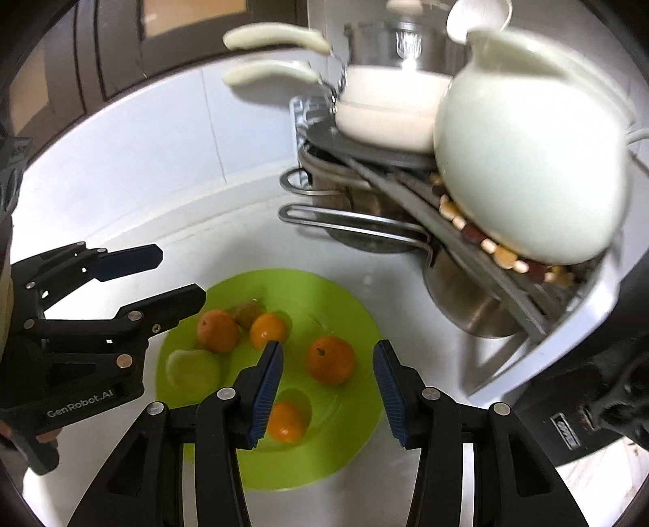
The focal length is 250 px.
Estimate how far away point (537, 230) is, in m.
0.097
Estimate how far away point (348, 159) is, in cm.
22.6
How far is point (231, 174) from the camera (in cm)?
36.2
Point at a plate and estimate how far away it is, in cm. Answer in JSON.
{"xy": [345, 412], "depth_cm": 18.1}
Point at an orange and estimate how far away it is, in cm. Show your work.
Location: (332, 357)
Edges: (307, 360), (355, 360)
Span in pixels = 355 - 307 = 48 px
Actual span ≈ 3.9 cm
Depth = focal length × actual span / span in pixels = 250 × 3.9 / 48 = 20.3 cm
